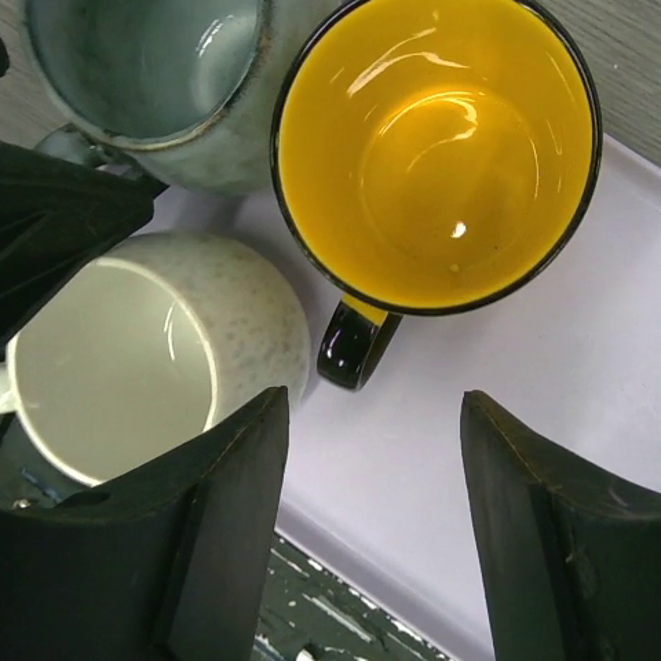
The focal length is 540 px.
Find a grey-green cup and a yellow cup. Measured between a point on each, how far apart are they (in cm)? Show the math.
Grey-green cup: pixel (165, 83), depth ~ 22.1 cm
Yellow cup: pixel (438, 130), depth ~ 21.5 cm
Offset in the image plane ~ 11.4 cm
Depth offset = 22.1 - 21.5 = 0.6 cm
Straight-line distance = sqrt(offset in the image plane**2 + depth offset**2) = sqrt(11.4**2 + 0.6**2) = 11.4 cm
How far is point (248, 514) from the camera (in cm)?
10.3
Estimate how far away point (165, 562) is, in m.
0.065
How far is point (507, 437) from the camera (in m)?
0.103
